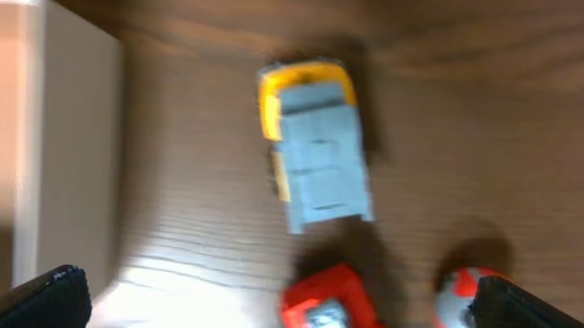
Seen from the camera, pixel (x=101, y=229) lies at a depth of 28.1 cm.
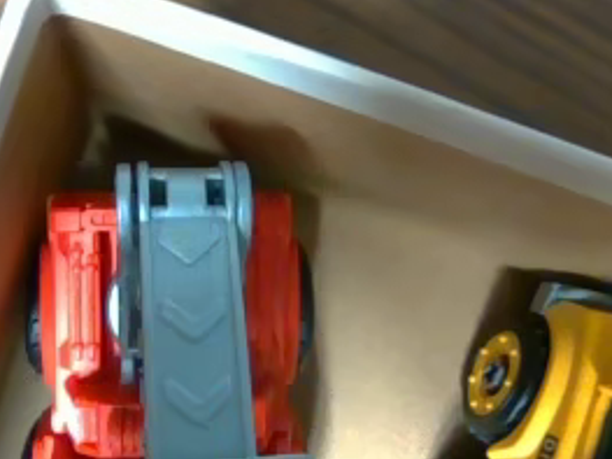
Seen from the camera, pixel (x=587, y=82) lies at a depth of 22.6 cm.
